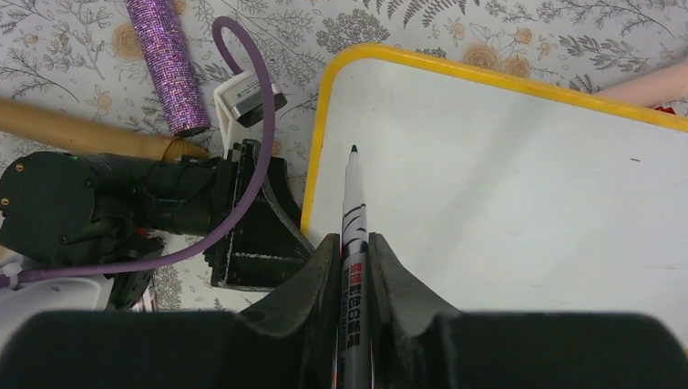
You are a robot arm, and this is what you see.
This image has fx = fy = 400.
> I'm trying to figure out if point (x=370, y=377) or point (x=601, y=59) is closer to the camera. Which? Return JSON.
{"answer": "point (x=370, y=377)"}
> Work out whether point (x=517, y=279) or point (x=124, y=133) is the more distant one. Return JSON.
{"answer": "point (x=124, y=133)"}
> How far does point (x=360, y=178) lie from the point of view of this shot (cm)? Return JSON.
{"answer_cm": 16.7}
> Of point (x=683, y=144) and point (x=241, y=263), which sits deeper in the scene? Return JSON.
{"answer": "point (x=241, y=263)"}
> how far is point (x=241, y=263) from point (x=601, y=59) in real life
[cm] Return JSON.
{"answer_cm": 43.5}
